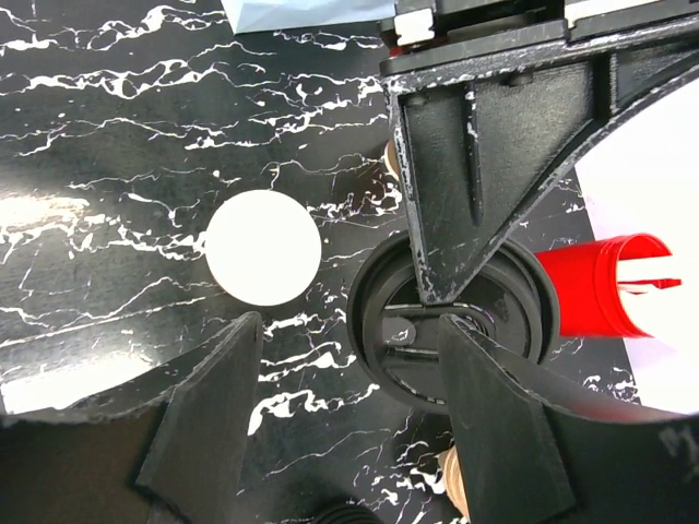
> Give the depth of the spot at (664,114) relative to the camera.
50.8 cm from the camera.
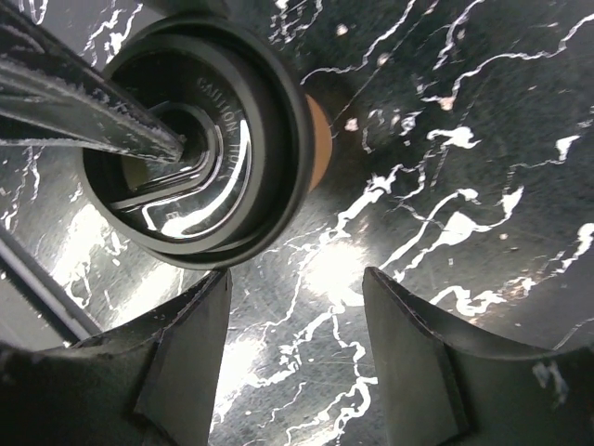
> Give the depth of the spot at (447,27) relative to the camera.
17.5 cm from the camera.
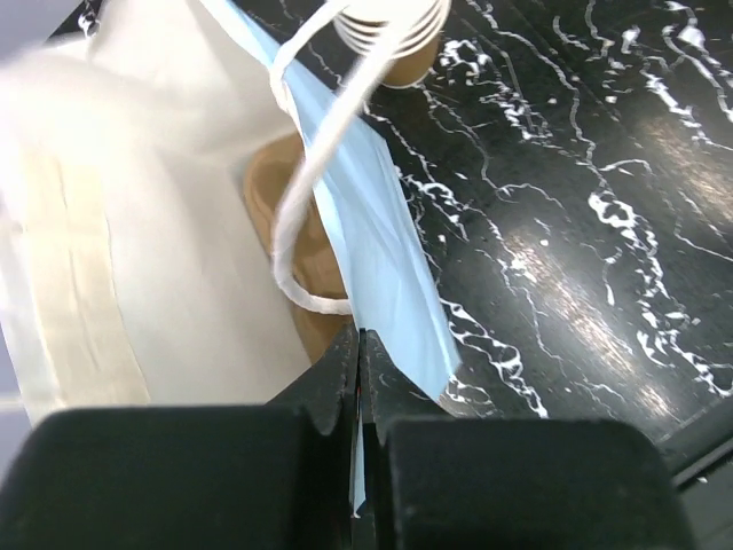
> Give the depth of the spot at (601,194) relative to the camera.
39.0 cm from the camera.
